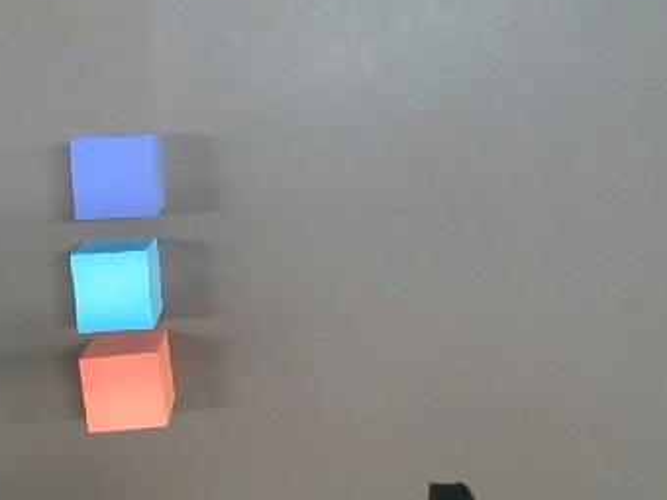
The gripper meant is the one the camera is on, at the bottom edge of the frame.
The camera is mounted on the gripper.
the orange block near (126,367) distance from fingertips ... 17.1 in
fingertip-to-blue block near (118,289) distance ... 16.5 in
